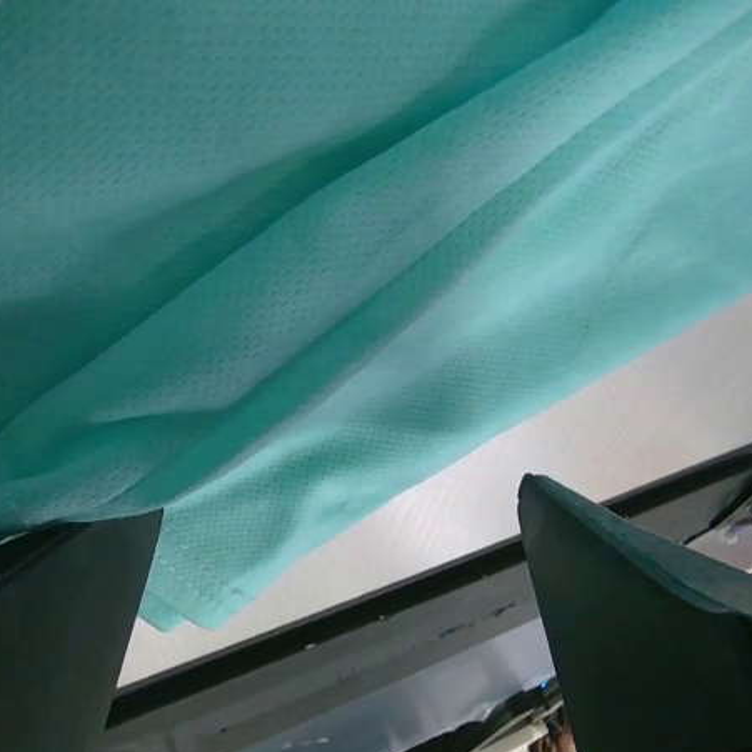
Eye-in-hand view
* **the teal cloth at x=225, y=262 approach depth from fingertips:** 0.8 centimeters
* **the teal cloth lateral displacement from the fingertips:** left by 1.8 centimeters
